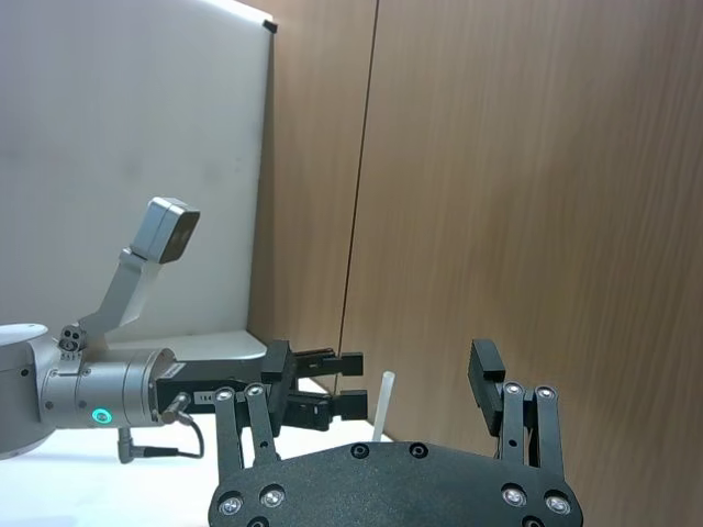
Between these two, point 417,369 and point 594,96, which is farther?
point 417,369

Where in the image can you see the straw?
(385,401)

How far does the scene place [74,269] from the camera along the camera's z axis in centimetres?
81.2

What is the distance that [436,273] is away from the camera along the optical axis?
569 millimetres

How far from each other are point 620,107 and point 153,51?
0.799 metres

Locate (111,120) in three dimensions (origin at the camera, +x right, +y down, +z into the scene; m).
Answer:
(-0.448, -0.266, 0.800)

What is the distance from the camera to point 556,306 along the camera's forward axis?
440mm

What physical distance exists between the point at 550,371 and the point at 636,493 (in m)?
0.122

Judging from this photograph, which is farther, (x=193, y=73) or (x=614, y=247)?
(x=193, y=73)

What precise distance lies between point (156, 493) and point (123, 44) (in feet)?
2.486

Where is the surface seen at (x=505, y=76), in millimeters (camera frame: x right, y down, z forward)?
(173, -209, 483)

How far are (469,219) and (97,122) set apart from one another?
2.281ft

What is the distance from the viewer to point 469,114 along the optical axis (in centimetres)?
52.3

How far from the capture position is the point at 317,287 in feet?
2.621

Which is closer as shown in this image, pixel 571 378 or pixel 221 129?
pixel 571 378

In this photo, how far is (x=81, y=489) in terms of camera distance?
17.77 inches

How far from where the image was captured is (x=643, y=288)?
14.81 inches

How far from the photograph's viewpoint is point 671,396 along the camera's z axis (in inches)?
14.16
